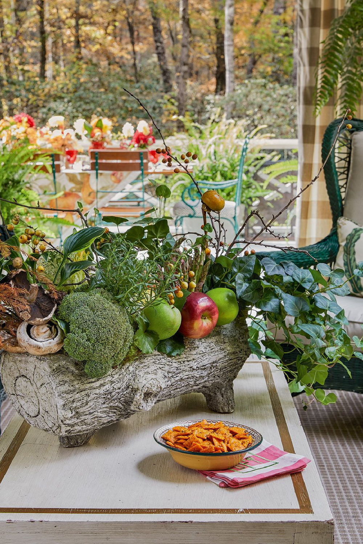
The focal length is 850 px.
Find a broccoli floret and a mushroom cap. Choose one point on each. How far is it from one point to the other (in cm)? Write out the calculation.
Broccoli floret: pixel (96, 330), depth ~ 150.2 cm
Mushroom cap: pixel (40, 338), depth ~ 150.9 cm
Difference in the image plane ~ 10.1 cm
Depth difference = 150.9 - 150.2 = 0.7 cm
Straight-line distance = sqrt(difference in the image plane**2 + depth difference**2) = sqrt(10.1**2 + 0.7**2) = 10.1 cm
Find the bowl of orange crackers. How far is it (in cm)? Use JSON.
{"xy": [207, 443], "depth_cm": 152.0}
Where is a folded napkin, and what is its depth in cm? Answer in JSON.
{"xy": [258, 467], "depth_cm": 151.6}
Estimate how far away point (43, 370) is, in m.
1.522
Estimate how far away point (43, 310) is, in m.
1.506
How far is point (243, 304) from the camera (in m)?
1.822
